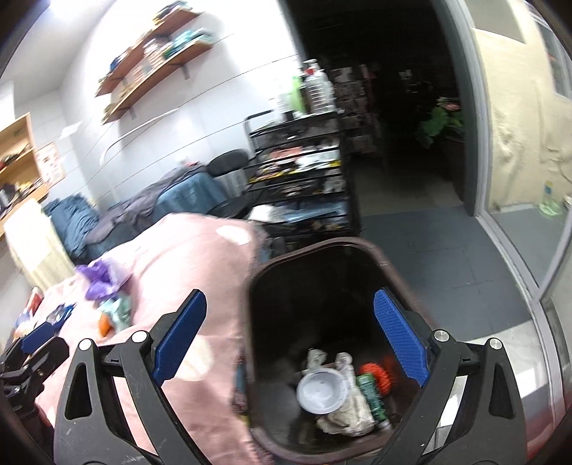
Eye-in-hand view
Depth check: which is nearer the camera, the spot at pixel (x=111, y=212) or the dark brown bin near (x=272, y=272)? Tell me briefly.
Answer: The closer one is the dark brown bin near (x=272, y=272).
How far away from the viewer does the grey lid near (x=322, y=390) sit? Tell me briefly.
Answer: 342 millimeters, roughly.
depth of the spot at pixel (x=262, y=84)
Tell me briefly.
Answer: Somewhere near 1087 millimeters.
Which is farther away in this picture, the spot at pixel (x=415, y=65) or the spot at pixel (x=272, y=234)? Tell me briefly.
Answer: Farther: the spot at pixel (x=415, y=65)
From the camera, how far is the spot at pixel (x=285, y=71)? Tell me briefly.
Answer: It's roughly 1015 millimeters from the lens.
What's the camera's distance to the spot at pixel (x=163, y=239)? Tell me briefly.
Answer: That's 395 millimeters.
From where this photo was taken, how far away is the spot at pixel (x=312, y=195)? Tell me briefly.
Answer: I'd estimate 698 millimeters.
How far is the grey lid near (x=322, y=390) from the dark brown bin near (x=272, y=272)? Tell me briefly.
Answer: Close to 258 millimeters.
